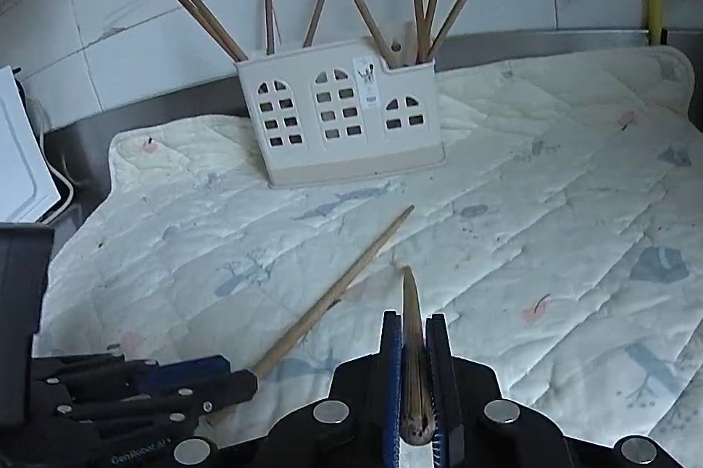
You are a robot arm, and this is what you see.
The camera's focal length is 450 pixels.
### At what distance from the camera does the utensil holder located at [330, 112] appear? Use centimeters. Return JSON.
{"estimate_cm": 41.9}

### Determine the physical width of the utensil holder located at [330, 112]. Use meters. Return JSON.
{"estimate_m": 0.187}

